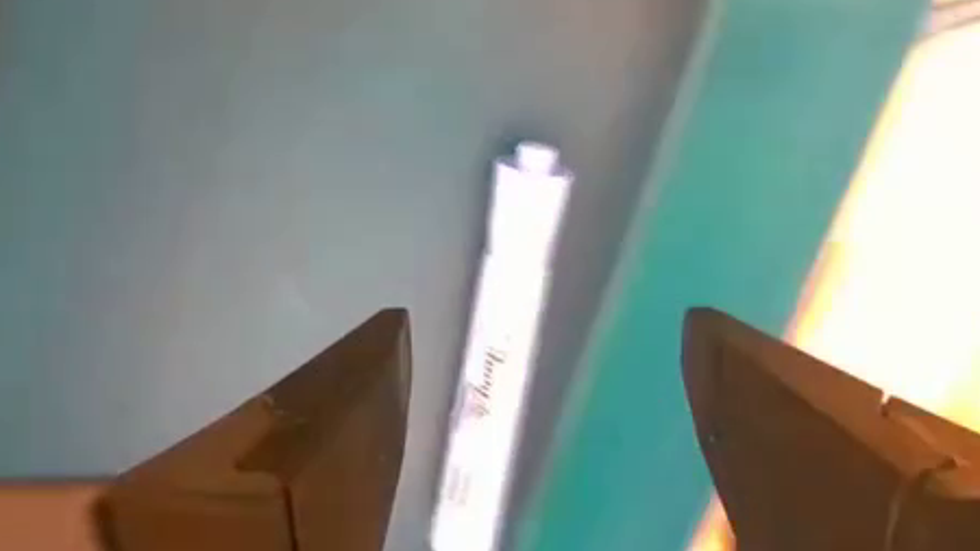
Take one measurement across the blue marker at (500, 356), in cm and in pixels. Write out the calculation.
Physical size ~ 2.0 cm
Endpoints: (465, 350), (534, 362)
Size in the image = sqrt((534 - 465)**2 + (362 - 350)**2) = 70 px
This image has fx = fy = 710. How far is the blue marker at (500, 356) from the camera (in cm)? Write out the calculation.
Distance from the camera = focal length * physical size / size in the image = 710 * 2.0 / 70 = 20.3 cm
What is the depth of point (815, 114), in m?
0.145
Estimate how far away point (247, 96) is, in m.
0.171
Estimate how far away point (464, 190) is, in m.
0.186
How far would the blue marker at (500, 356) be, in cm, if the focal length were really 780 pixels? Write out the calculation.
Distance from the camera = focal length * physical size / size in the image = 780 * 2.0 / 70 = 22.3 cm
